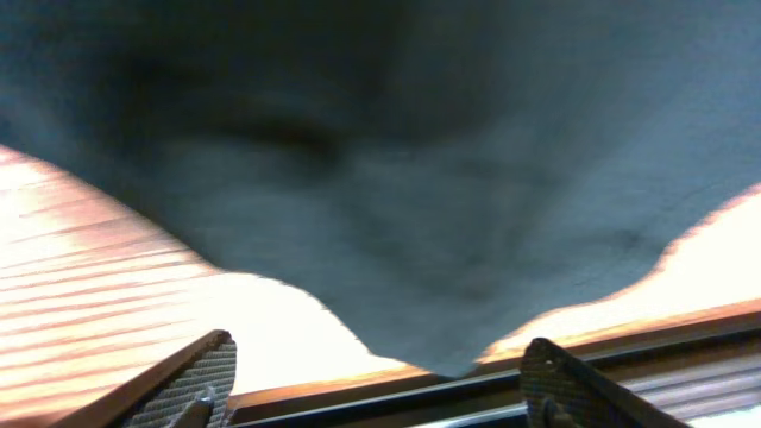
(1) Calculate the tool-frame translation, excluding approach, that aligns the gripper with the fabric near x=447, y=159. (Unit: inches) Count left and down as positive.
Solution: -0.6, -1.7
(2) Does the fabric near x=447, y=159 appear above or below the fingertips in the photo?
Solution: above
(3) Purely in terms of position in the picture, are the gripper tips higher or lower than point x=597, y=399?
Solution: higher
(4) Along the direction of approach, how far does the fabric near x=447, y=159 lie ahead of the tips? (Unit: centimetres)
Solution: 1.6
